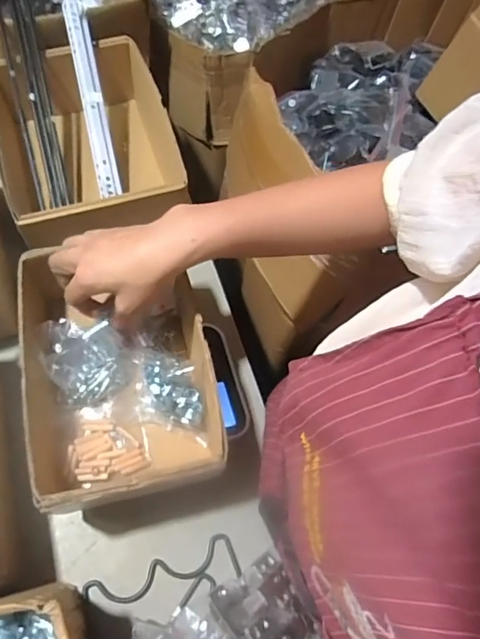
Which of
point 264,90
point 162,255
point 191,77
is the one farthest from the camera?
point 191,77

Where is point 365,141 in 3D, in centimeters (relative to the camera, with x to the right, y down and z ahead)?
(17.6, -25.5, 70.2)

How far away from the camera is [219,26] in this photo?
0.859 metres

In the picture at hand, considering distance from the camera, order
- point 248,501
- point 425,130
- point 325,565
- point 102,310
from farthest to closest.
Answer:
point 425,130 > point 248,501 > point 102,310 > point 325,565

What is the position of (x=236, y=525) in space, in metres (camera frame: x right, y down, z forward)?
(-0.006, 0.216, 0.493)

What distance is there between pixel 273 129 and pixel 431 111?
0.948ft

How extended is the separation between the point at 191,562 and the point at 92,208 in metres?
0.401

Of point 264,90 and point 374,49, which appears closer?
point 264,90

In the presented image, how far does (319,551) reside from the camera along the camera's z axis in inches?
12.70

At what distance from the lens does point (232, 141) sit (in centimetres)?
73.1

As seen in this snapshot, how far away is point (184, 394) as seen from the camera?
1.518 ft

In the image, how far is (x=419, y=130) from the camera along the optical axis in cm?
71.3

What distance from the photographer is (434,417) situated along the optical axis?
24.7 cm

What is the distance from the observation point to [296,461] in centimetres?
36.5

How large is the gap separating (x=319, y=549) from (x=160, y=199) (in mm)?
405

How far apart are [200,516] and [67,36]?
2.125 ft

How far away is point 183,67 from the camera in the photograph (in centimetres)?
79.1

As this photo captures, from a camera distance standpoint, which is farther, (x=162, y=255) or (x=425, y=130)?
(x=425, y=130)

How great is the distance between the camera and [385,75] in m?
0.788

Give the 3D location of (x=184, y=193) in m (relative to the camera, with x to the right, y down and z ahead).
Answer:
(-0.070, -0.151, 0.565)

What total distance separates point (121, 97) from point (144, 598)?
69.6 centimetres

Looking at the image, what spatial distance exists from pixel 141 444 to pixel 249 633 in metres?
0.192

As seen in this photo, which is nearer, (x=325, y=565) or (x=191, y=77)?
(x=325, y=565)
